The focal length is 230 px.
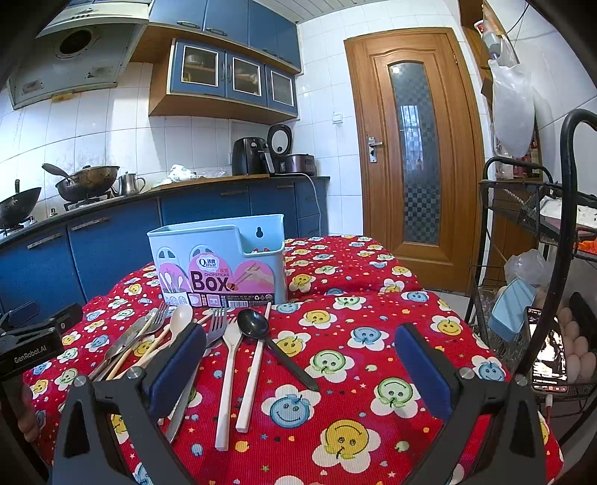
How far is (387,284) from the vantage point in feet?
1.07

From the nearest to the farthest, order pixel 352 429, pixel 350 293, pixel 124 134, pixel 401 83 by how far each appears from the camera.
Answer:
pixel 352 429 < pixel 350 293 < pixel 124 134 < pixel 401 83

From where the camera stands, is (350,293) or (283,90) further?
(283,90)

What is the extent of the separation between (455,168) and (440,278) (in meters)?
0.74

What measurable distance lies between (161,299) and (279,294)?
0.22 metres

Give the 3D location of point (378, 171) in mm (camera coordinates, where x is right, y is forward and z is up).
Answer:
(536, 1403, 595)

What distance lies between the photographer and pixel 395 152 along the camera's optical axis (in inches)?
51.01

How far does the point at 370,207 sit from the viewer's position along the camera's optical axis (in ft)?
4.97

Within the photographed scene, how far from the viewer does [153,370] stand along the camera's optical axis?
0.207 ft

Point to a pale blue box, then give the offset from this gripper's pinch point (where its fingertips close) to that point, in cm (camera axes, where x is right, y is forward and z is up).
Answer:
[219, 257], offset (-9.7, 13.8, 3.8)

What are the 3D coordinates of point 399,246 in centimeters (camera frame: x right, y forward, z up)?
(69.5, 147.6, 9.1)

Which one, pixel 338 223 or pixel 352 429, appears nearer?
pixel 352 429

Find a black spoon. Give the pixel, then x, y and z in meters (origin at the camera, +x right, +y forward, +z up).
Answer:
(261,336), at (-0.036, 0.204, -0.072)

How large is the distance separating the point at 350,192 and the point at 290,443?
1.65 metres

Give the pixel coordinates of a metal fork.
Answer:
(216, 325)

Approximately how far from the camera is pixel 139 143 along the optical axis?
0.97 metres

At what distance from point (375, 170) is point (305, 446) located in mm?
1576

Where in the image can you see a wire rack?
[522,209]

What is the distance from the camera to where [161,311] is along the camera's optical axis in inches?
10.63

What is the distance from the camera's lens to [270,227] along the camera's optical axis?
31.5 cm

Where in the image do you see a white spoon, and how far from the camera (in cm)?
[178, 317], 23.6 cm

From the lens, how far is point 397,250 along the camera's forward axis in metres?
1.49
